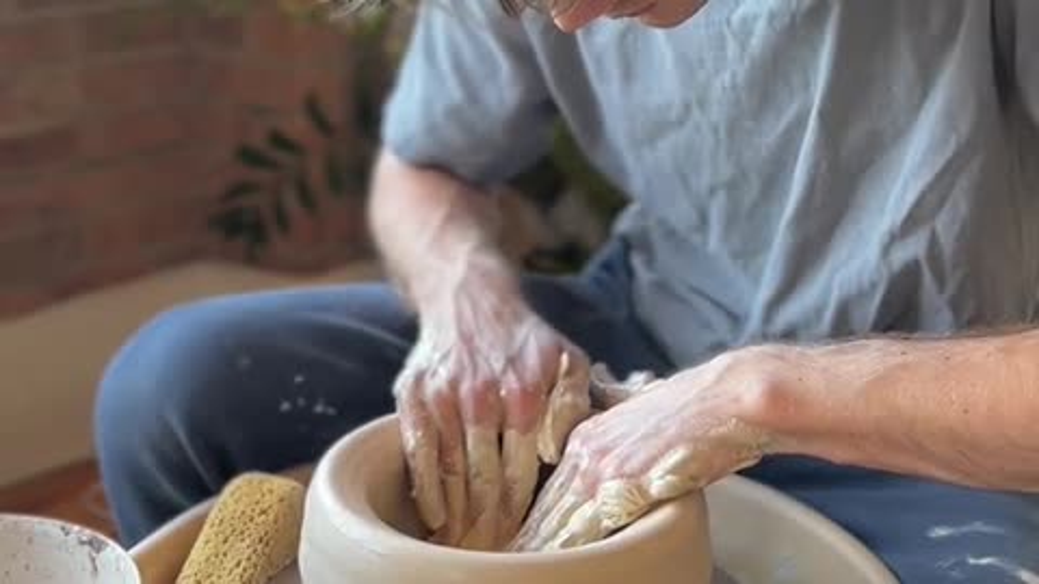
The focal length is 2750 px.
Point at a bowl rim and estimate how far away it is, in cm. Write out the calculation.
Location: (410, 543)
Edges: (314, 496), (708, 543)
Span in the image = sqrt((708 - 314)**2 + (543 - 496)**2) = 397 px
True span ~ 23.0 cm
Depth = focal length * true span / span in the image = 2750 * 23.0 / 397 = 159.3 cm
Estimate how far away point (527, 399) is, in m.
1.764
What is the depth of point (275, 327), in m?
1.930
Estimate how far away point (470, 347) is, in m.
1.852
